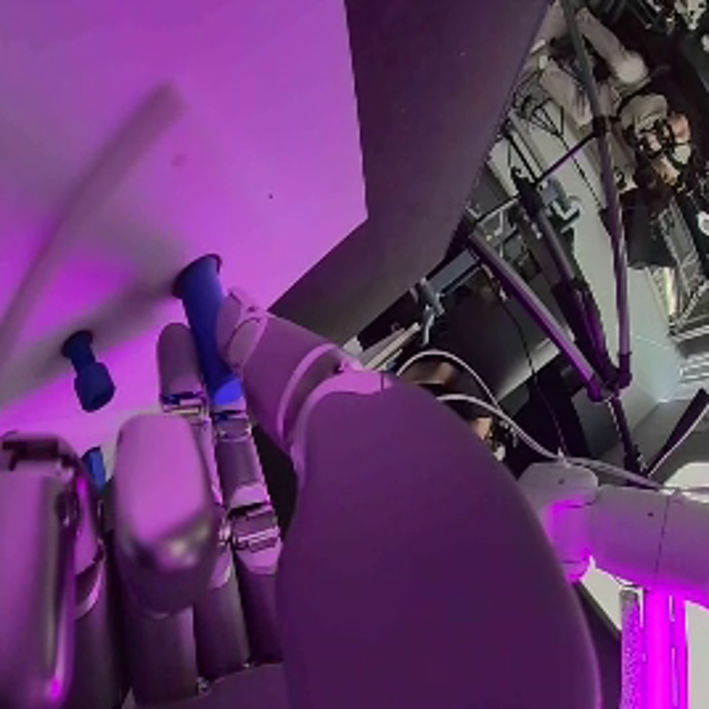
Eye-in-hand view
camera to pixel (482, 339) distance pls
Roughly 142.4 cm.
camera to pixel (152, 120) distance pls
Roughly 8.1 cm.
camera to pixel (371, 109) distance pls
Roughly 15.8 cm.
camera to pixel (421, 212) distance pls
Roughly 33.5 cm.
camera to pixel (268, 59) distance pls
Roughly 9.7 cm.
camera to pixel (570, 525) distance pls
Roughly 34.6 cm.
